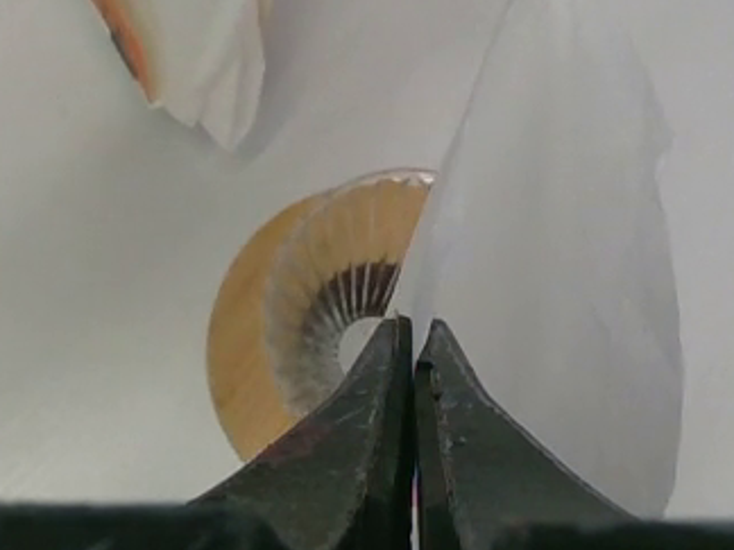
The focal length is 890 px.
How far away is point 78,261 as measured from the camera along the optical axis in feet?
1.440

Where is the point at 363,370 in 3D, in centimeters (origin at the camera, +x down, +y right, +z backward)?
(1.2, 0.0, -11.7)

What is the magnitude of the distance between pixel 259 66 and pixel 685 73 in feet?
0.912

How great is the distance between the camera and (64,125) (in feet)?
1.481

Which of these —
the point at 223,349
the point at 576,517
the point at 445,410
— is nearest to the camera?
the point at 576,517

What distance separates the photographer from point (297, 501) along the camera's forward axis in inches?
3.04

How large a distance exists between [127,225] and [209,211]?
0.131 ft

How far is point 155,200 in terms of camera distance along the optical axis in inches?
17.84

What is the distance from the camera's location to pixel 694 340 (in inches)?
19.74

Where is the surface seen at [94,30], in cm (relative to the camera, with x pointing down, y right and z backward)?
(-12.8, -14.2, -46.5)

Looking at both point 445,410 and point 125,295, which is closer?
point 445,410

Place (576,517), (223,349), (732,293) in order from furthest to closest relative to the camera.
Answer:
(732,293) → (223,349) → (576,517)

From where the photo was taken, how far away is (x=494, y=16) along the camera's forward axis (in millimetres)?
520

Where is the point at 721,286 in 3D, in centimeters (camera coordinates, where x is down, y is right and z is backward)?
(0.7, 21.0, -51.3)

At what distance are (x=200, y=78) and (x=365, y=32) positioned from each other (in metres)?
0.123

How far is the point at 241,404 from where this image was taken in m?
0.297

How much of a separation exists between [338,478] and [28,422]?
371 mm

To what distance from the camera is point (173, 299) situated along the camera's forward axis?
0.445 m

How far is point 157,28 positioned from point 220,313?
0.548 feet

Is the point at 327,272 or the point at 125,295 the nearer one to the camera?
the point at 327,272

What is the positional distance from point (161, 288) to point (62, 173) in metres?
0.075

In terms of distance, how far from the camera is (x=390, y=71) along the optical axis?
19.57 inches

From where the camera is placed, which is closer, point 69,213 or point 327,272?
point 327,272
